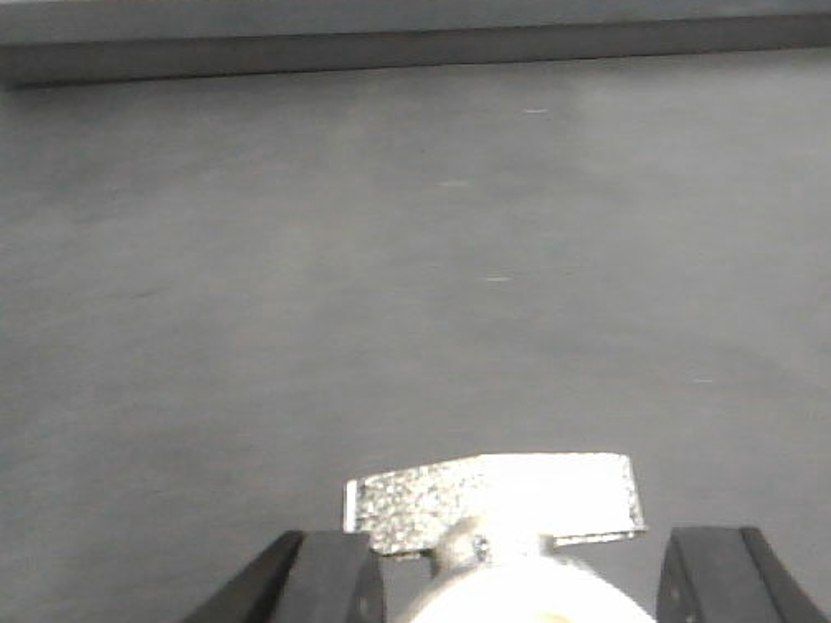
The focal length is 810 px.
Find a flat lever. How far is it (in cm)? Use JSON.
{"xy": [496, 499], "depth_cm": 14.6}
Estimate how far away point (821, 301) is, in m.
0.631
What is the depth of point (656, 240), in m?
0.669
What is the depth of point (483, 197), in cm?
69.3
